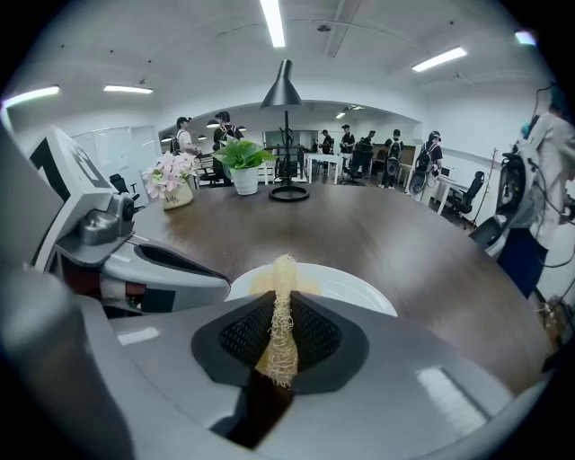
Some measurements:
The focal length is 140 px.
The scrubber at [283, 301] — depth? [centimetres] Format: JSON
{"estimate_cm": 10.2}
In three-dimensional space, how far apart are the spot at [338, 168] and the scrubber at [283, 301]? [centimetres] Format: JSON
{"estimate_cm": 370.4}
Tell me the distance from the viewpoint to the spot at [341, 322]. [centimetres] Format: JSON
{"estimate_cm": 6.0}
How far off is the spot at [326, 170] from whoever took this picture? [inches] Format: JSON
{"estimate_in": 144.0}
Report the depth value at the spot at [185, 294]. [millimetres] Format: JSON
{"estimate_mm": 75}
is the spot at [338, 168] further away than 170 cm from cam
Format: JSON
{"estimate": true}
